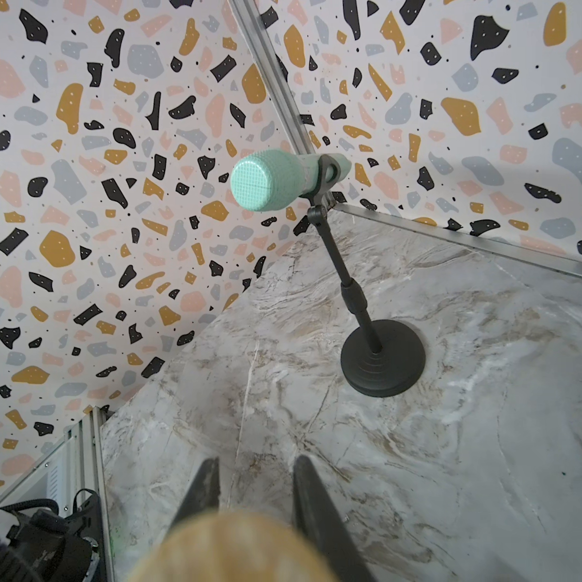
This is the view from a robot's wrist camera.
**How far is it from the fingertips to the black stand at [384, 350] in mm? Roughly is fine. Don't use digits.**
Four hundred nine millimetres

